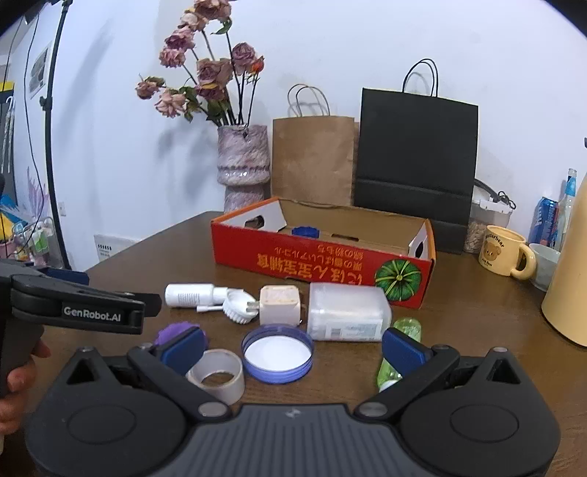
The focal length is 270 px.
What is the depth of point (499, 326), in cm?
28.7
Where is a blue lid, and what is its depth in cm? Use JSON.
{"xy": [277, 352], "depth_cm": 25.4}
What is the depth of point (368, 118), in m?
0.489
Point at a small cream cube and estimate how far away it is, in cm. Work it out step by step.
Pixel: (279, 303)
Edges: (259, 305), (301, 305)
Span in the image = 301 - 259 = 42 px
True span: about 4.4 cm
Distance from the camera = focal length * true span / span in the image = 270 * 4.4 / 42 = 28.3 cm
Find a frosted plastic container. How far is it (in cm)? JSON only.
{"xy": [347, 312], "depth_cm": 26.2}
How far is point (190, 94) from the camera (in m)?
0.561
